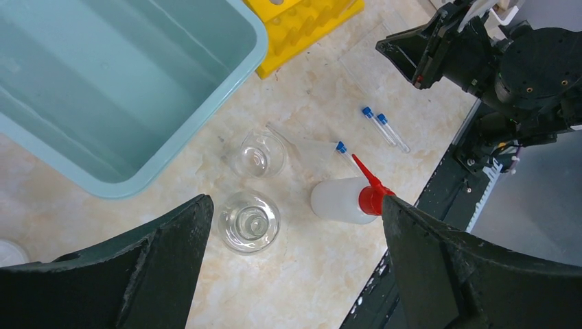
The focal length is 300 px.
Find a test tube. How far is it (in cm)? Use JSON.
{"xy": [381, 118], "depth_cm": 49.5}
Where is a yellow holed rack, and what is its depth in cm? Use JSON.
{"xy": [298, 14], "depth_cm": 43.5}
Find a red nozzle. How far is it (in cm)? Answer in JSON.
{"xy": [373, 193], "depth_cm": 32.2}
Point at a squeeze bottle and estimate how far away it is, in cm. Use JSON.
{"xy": [346, 199], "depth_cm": 35.8}
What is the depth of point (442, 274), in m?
0.087
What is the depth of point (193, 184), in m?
0.386
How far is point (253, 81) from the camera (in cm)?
43.0
